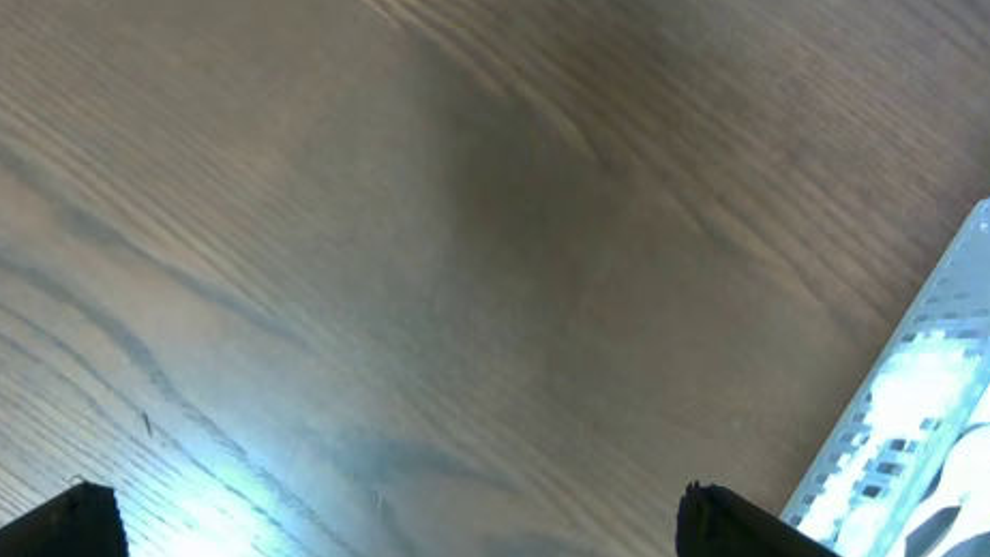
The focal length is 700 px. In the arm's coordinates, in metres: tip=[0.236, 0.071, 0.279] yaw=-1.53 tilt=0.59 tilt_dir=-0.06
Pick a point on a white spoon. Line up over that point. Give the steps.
White spoon: pixel (984, 510)
Spot straight below the gripper: (357, 404)
Gap right in the image ~ 0.341 m
Gap up in the image ~ -0.056 m
Image right, in the arm's axes = (cos(yaw), sin(yaw)) = (cos(-1.53), sin(-1.53)) = (0.041, -0.999)
Image up, in the arm's axes = (-sin(yaw), cos(yaw)) = (0.999, 0.041)
Move = gap right * image right + gap up * image up = 0.341 * (0.041, -0.999) + (-0.056) * (0.999, 0.041) = (-0.042, -0.343) m
Goal = tip + move = (0.236, 0.071) + (-0.042, -0.343) = (0.194, -0.272) m
Distance to move = sqrt((-0.042)**2 + (-0.343)**2) = 0.346 m
Lined up before moving (within 0.02 m)? 0.346 >= 0.02, so no
